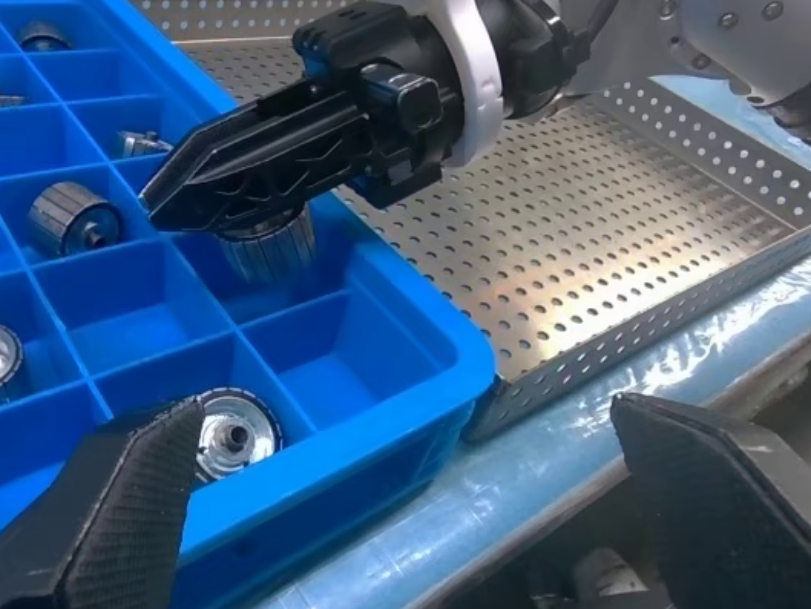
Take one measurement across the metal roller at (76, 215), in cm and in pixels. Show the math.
True size ~ 3.4 cm
Opposite edges: (32, 226), (114, 207)
Size in pixels = sqrt((114 - 32)**2 + (226 - 207)**2) = 84 px
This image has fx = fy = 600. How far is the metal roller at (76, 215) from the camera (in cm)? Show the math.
Distance = focal length * true size / size in pixels = 600 * 3.4 / 84 = 24.3 cm
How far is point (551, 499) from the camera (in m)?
0.25
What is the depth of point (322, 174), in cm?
20.3
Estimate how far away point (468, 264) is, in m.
0.36
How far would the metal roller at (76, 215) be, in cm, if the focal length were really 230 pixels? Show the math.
Distance = focal length * true size / size in pixels = 230 * 3.4 / 84 = 9.3 cm
